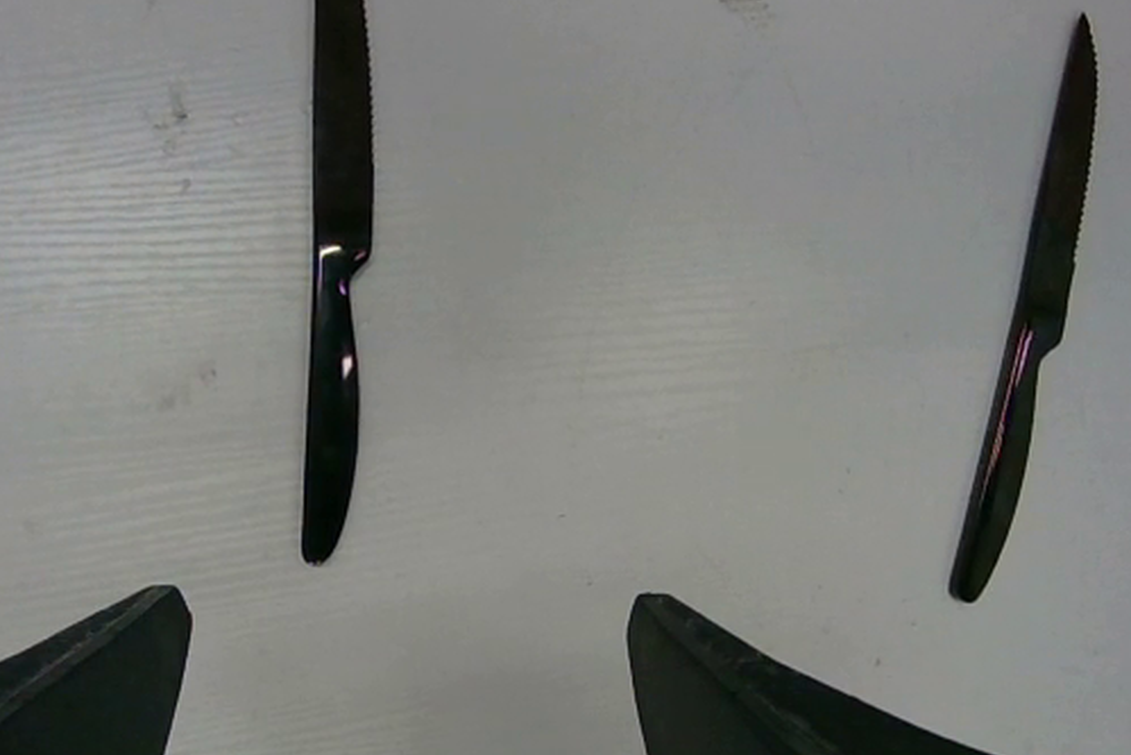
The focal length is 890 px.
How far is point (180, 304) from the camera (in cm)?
28.4
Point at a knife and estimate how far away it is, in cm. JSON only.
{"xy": [1041, 311], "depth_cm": 32.5}
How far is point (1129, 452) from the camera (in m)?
0.338
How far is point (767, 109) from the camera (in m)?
0.305
